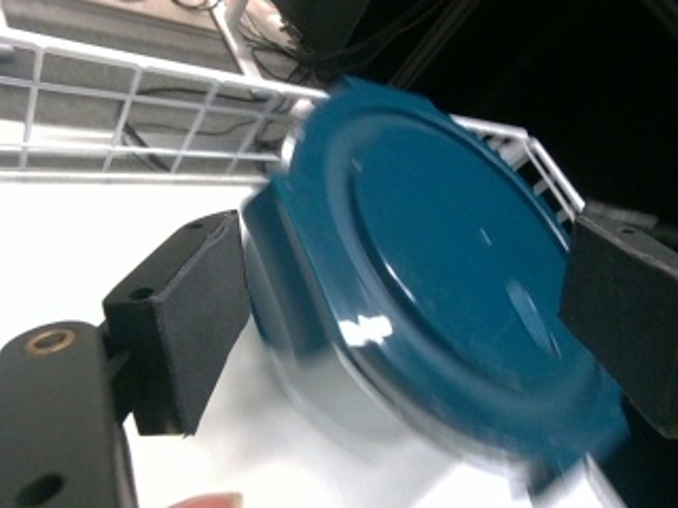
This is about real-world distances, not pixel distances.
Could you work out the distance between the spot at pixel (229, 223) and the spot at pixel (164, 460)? approx. 26.2 cm
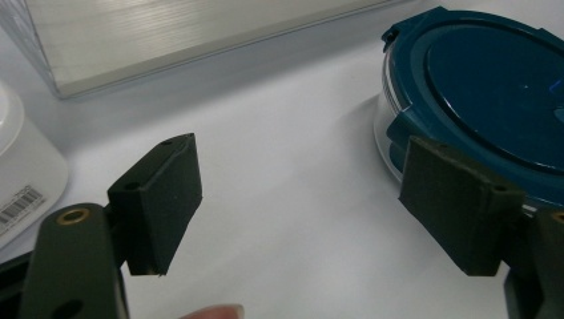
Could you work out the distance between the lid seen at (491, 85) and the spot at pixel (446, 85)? approx. 2.9 cm
